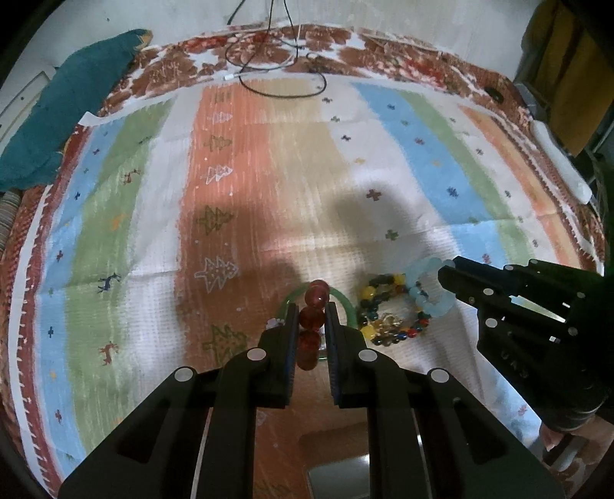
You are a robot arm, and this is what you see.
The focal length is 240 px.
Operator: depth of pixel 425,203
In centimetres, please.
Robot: around 28.5 cm
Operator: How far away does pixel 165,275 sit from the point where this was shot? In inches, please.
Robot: around 8.1 in
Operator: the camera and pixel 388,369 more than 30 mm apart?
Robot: yes
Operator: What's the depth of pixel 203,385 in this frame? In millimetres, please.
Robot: around 61 mm
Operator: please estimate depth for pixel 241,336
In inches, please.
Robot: around 7.6 in
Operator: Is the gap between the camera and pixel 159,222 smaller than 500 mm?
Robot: yes
